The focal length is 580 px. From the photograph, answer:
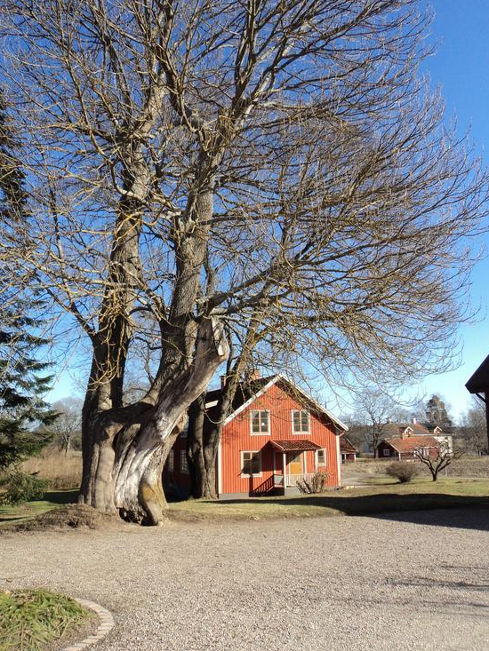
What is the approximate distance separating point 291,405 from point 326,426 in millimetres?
3141

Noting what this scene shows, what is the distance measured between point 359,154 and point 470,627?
318 inches

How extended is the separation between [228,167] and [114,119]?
2.72 meters

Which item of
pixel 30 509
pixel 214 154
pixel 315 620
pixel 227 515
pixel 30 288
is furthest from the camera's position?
pixel 30 509

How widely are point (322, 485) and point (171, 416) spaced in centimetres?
1694

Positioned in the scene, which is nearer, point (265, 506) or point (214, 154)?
point (214, 154)

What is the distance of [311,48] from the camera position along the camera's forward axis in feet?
38.9

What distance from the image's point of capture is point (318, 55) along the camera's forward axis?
1204 centimetres

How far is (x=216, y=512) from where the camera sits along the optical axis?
1345 centimetres

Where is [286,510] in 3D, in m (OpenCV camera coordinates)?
(1.01, 4.42, 13.81)

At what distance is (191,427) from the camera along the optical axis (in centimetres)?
2462

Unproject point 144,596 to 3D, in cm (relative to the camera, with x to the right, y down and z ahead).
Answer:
(-105, 284, 605)

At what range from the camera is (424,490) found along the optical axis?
22.6 meters

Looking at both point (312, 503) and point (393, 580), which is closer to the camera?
point (393, 580)

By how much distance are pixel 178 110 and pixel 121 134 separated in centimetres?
130

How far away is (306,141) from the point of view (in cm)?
1071

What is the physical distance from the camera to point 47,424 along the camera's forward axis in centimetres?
1690

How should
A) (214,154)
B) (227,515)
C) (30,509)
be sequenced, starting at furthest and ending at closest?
(30,509), (227,515), (214,154)

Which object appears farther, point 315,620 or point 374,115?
point 374,115

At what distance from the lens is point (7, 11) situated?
10.6 metres

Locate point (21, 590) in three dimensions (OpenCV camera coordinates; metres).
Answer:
(-2.08, 2.48, 5.41)

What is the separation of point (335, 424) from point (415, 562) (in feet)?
85.6

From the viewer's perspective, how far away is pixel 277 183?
10.9 meters
